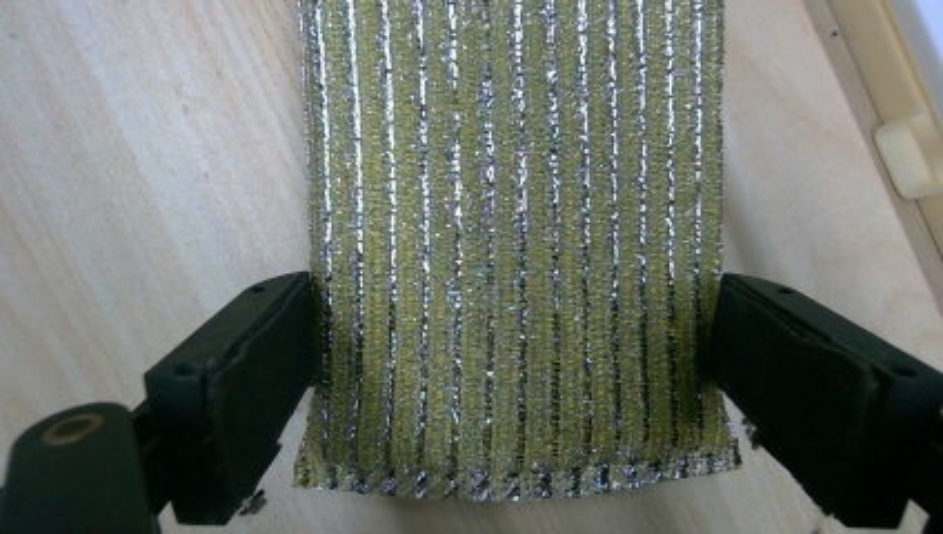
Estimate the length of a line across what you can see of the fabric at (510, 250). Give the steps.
Physical size ≈ 7.3 cm
Edges: (314, 250), (719, 250)
Size in pixels = 719 − 314 = 405 px
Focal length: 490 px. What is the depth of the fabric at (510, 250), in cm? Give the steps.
Depth = focal length × physical size / size in pixels = 490 × 7.3 / 405 = 8.8 cm
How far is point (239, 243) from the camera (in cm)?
10.8
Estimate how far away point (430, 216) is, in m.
0.09
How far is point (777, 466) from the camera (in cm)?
11.4
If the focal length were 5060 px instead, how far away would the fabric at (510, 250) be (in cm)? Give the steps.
Depth = focal length × physical size / size in pixels = 5060 × 7.3 / 405 = 91.2 cm
